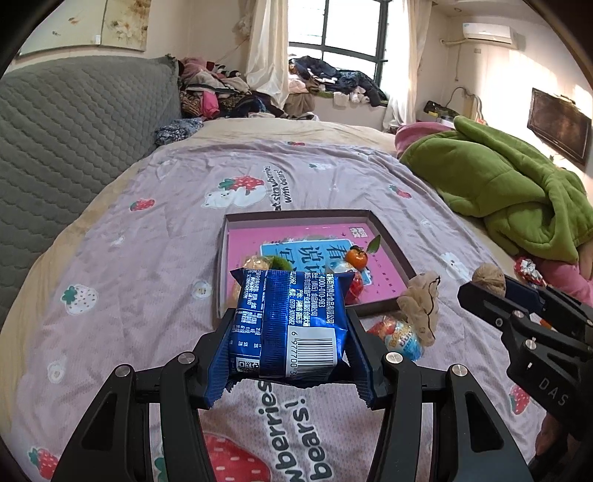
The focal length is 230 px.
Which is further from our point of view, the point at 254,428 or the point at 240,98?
the point at 240,98

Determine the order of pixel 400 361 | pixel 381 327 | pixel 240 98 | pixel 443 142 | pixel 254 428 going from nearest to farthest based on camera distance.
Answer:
pixel 400 361, pixel 254 428, pixel 381 327, pixel 443 142, pixel 240 98

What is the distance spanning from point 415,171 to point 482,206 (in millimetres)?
295

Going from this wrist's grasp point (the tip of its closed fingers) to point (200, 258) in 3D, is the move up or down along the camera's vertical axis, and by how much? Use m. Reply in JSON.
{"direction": "up", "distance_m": 0.029}

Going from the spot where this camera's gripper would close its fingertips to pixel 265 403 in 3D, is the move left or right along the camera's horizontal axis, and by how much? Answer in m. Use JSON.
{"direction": "left", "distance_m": 0.030}

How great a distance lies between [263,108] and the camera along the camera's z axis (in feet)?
5.647

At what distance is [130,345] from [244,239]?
0.264 meters

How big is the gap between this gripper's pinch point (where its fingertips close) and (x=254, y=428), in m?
0.161

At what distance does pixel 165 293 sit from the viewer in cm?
29.6

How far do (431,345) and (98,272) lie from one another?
1.783ft

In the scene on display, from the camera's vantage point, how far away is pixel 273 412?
204 millimetres

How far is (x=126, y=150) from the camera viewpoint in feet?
2.354

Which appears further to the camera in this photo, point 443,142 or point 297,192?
point 443,142

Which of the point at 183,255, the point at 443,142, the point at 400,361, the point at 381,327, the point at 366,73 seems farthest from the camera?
the point at 366,73

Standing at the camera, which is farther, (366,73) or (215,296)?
(366,73)

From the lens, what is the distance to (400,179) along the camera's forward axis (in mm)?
674

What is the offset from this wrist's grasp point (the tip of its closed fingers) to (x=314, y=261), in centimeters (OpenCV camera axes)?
(3.5, -2.3, 24.8)

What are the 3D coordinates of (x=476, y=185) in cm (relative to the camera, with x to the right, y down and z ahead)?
(57.3, -21.5, 52.4)

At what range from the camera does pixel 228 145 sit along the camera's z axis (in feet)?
2.539

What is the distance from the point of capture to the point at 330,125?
1309 mm

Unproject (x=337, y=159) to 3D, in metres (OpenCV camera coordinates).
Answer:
(0.153, -0.327, 0.737)

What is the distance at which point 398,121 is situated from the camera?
2296 mm

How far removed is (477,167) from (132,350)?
92.0 centimetres

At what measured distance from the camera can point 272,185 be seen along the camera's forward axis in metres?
0.562

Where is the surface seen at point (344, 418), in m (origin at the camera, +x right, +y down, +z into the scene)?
(0.055, 0.174, 0.193)

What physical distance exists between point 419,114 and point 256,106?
2246 millimetres

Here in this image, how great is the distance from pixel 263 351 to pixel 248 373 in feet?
0.040
